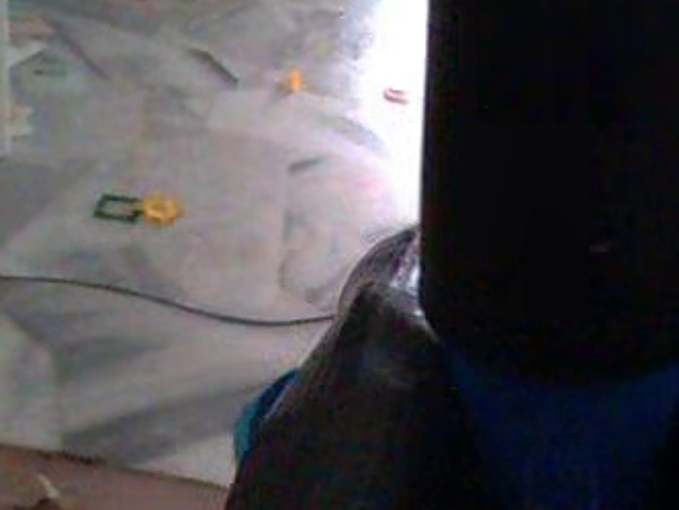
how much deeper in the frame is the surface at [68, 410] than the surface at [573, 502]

42.5 in more distance.

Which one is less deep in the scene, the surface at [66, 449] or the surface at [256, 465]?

The surface at [256, 465] is nearer the lens.

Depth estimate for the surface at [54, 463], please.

Somewhere near 42.4 in.

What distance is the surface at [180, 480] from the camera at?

42.8 in, roughly.

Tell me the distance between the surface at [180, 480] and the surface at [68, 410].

Estimated: 7.1 in.

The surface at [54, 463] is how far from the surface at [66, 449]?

I get 1.0 in.

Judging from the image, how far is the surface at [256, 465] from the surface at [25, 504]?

Roughly 41.4 in in a straight line.

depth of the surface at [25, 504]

It's about 40.1 in away.

